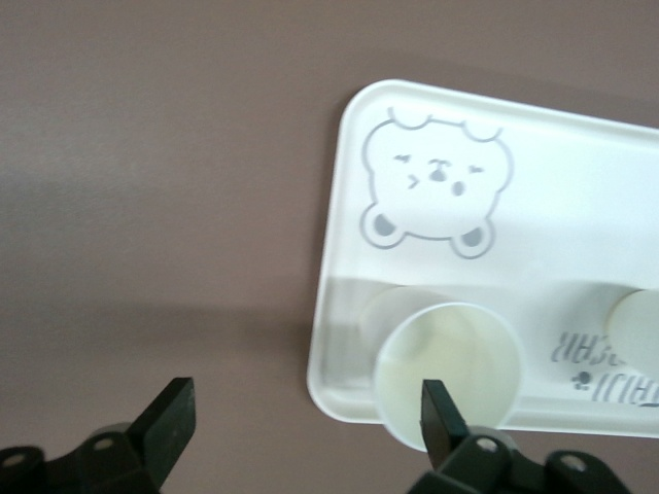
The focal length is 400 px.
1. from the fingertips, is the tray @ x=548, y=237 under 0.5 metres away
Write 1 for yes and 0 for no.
1
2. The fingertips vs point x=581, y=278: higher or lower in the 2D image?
lower
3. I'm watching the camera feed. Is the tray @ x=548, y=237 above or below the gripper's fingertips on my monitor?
above
